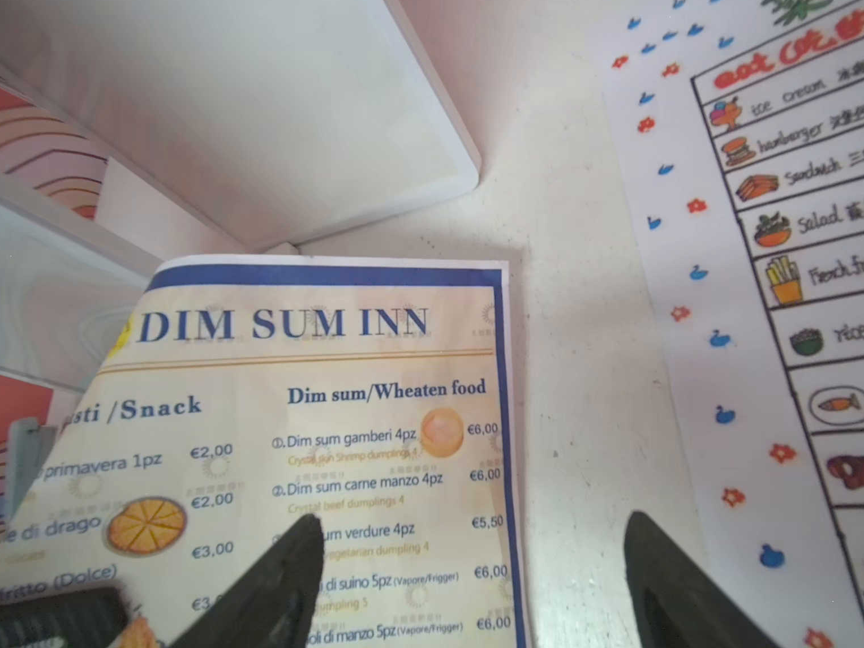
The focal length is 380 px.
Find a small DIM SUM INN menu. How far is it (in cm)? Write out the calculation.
Position in the image: (299, 385)
Endpoints: (50, 456), (512, 456)
Span in the image = 512 - 50 = 462 px
Physical span ~ 18.4 cm
Depth = focal length * physical span / span in the image = 380 * 18.4 / 462 = 15.1 cm
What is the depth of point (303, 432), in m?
0.161
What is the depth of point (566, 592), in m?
0.156
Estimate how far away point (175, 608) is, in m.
0.144
